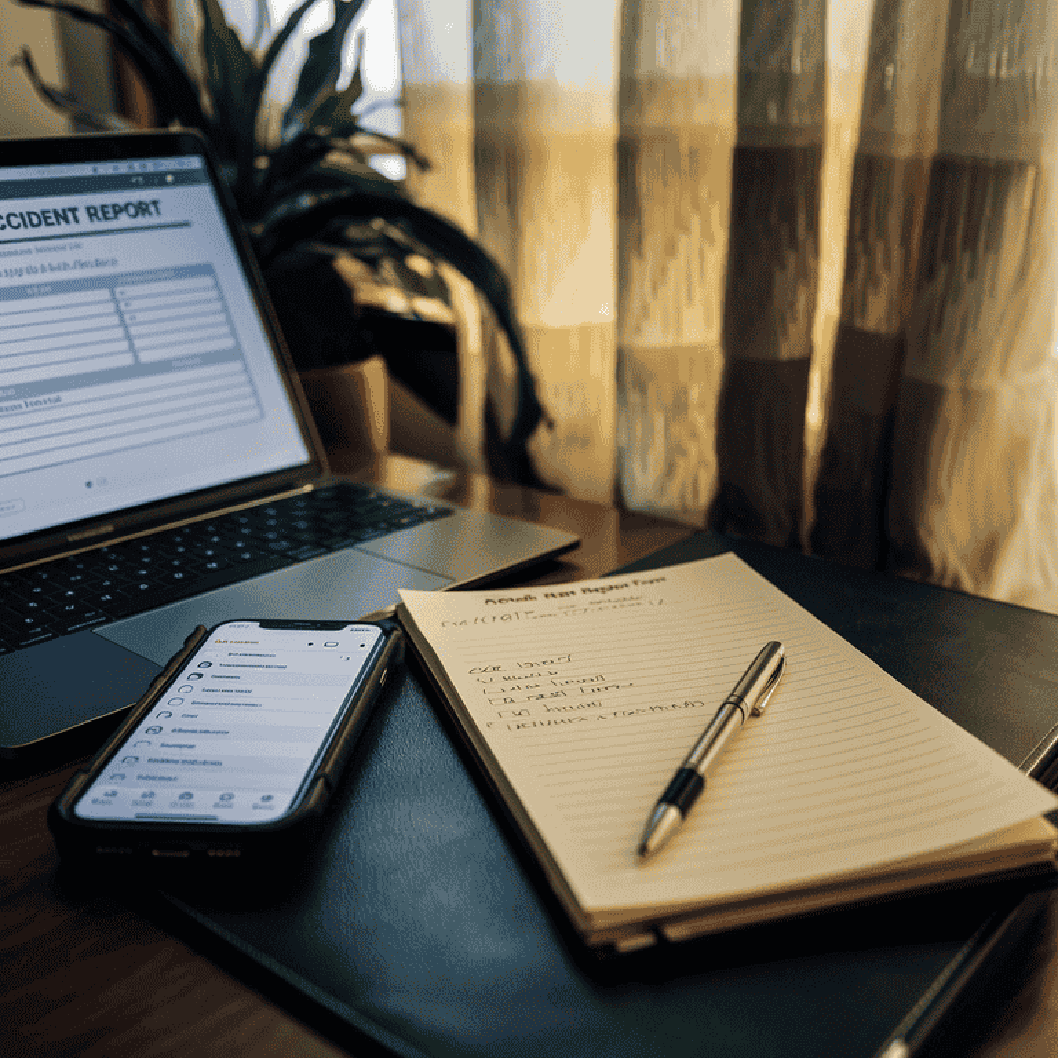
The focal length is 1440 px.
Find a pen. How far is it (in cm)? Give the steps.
Pixel: (711, 745)
Endpoints: (639, 858), (780, 644)
Size in pixels = sqrt((780 - 639)**2 + (858 - 644)**2) = 256 px
Actual size ~ 8.7 cm
Distance = focal length * actual size / size in pixels = 1440 * 8.7 / 256 = 48.9 cm
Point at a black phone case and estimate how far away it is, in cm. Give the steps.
Pixel: (214, 834)
Endpoints: (62, 853), (401, 657)
Size in pixels = sqrt((401 - 62)**2 + (853 - 657)**2) = 392 px
Actual size ~ 12.4 cm
Distance = focal length * actual size / size in pixels = 1440 * 12.4 / 392 = 45.6 cm
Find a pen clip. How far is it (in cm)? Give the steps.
Pixel: (769, 688)
Endpoints: (754, 715), (785, 656)
Size in pixels = sqrt((785 - 754)**2 + (715 - 656)**2) = 67 px
Actual size ~ 2.4 cm
Distance = focal length * actual size / size in pixels = 1440 * 2.4 / 67 = 51.6 cm
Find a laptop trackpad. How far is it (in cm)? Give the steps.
Pixel: (276, 599)
Endpoints: (97, 633), (449, 580)
Size in pixels = sqrt((449 - 97)**2 + (633 - 580)**2) = 356 px
Actual size ~ 16.1 cm
Distance = focal length * actual size / size in pixels = 1440 * 16.1 / 356 = 65.1 cm
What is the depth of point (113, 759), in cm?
48.6
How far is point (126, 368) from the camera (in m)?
0.72
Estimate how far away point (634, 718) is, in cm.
51.5
